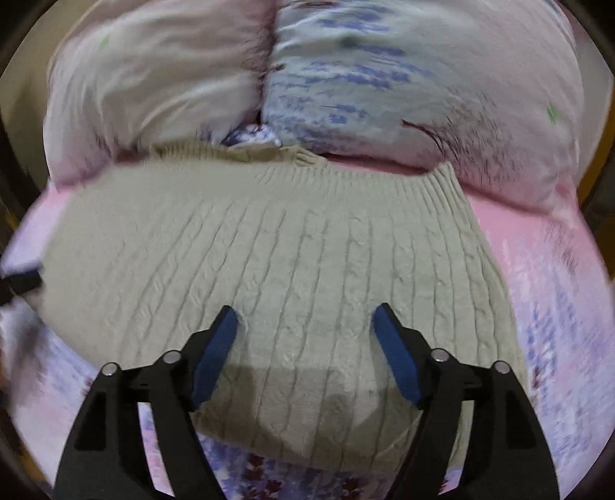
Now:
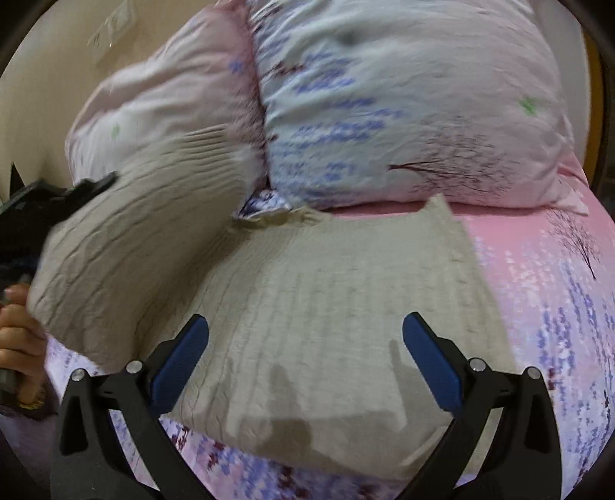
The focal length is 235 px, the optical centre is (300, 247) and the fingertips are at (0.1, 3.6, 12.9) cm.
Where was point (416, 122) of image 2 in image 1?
[442, 88]
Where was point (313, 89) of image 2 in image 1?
[341, 26]
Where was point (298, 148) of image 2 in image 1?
[306, 82]
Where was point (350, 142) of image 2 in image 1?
[367, 87]
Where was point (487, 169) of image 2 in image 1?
[500, 156]
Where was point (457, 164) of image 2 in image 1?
[473, 142]
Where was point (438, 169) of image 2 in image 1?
[451, 140]
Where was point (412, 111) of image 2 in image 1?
[441, 75]
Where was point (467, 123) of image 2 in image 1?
[493, 107]
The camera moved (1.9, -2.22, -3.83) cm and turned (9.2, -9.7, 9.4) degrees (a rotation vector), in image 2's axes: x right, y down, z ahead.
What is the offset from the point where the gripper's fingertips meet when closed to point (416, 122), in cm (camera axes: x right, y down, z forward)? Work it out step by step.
Match in image 1: (442, 88)
Lens distortion: too large to triangulate
Estimated depth ≈ 18.8 cm
Right of the camera ≈ 11.5 cm
Down from the camera ≈ -12.4 cm
Offset = (right, down, depth) − fingertips = (11.5, -12.4, 18.8) − (0.1, 3.6, 12.9) = (11.4, -16.0, 5.9) cm
Between the fingers? no
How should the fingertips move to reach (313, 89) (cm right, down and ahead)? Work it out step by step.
Match in image 1: (341, 26)
Lens distortion: too large to triangulate
Estimated depth ≈ 22.6 cm
Right of the camera ≈ 1.5 cm
Down from the camera ≈ -18.3 cm
Offset = (right, down, depth) − fingertips = (1.5, -18.3, 22.6) − (0.1, 3.6, 12.9) = (1.4, -21.9, 9.7) cm
Between the fingers? no
